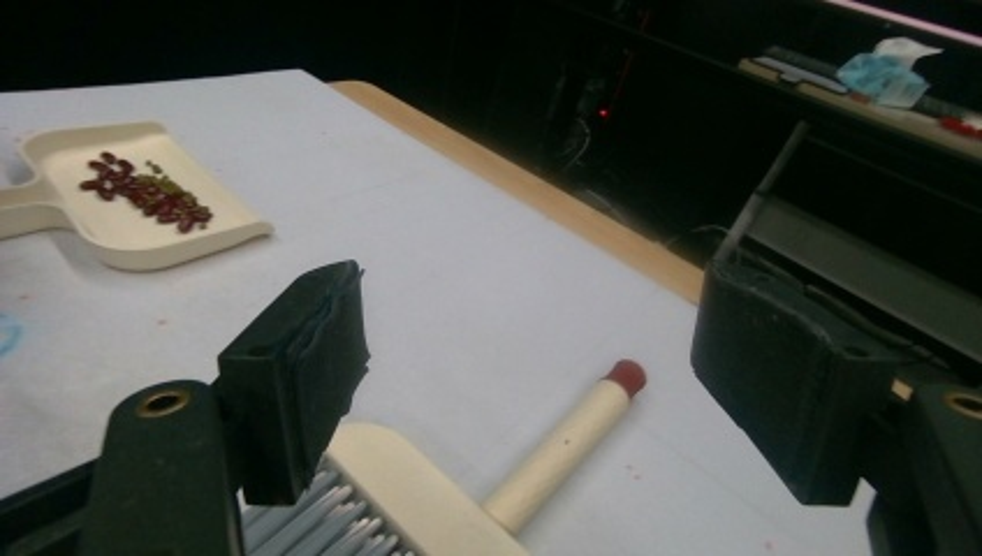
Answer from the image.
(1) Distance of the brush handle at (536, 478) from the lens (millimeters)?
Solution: I'd say 235mm.
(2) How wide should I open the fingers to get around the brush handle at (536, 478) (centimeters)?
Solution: Roughly 2cm.
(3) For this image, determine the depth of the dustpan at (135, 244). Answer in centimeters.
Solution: It's about 32cm away.
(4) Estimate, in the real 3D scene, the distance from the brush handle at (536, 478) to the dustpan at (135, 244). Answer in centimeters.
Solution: They're about 29cm apart.
